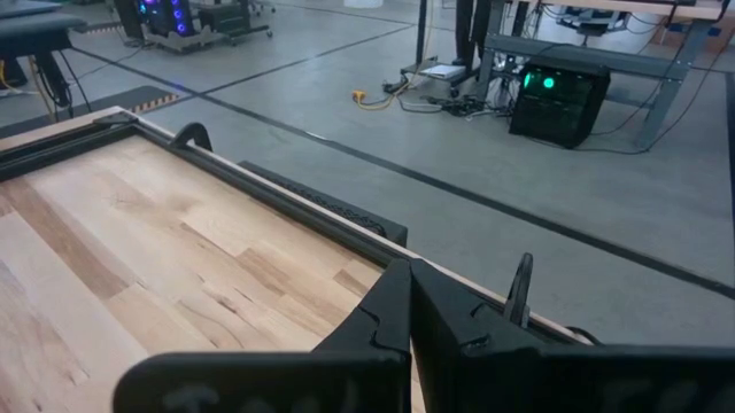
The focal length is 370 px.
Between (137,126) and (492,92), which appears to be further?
(492,92)

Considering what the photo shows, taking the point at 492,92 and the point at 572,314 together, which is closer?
the point at 572,314

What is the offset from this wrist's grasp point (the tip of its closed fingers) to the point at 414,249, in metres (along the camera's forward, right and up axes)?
(1.571, 0.194, -0.168)

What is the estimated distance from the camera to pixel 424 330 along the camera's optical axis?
0.084m

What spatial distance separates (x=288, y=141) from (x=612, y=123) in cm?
240.2

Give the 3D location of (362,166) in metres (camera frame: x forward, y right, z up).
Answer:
(2.253, -0.037, 0.249)

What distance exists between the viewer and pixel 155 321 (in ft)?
1.243

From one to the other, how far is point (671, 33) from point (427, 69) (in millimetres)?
1751

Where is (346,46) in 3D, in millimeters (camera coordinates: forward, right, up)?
(4356, -261, 1898)

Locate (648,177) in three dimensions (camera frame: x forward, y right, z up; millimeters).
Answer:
(2194, 1665, 184)

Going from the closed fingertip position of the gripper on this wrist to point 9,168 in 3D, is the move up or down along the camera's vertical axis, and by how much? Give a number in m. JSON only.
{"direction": "up", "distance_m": 0.083}

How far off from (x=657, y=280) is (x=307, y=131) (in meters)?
2.130

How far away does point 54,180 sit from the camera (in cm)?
58.2

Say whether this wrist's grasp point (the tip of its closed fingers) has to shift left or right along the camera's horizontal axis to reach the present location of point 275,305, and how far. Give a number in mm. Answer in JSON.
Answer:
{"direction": "left", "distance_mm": 110}

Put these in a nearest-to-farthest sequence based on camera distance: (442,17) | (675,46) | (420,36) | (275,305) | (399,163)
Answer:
(275,305), (399,163), (675,46), (420,36), (442,17)

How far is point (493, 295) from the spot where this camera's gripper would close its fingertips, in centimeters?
31.6

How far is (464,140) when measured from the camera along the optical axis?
100.00 inches

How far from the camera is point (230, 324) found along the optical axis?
37.8 cm

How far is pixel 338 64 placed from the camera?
380.8 cm

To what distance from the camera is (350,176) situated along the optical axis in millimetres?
2170

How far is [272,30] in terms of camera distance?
4.880 m

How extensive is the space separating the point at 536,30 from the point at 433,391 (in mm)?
3427

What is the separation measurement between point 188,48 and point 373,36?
7.249ft

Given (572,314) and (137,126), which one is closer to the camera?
(137,126)

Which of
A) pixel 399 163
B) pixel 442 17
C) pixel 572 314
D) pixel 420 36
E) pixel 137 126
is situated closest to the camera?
pixel 137 126

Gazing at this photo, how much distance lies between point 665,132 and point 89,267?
340.1cm

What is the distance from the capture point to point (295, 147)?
95.76 inches
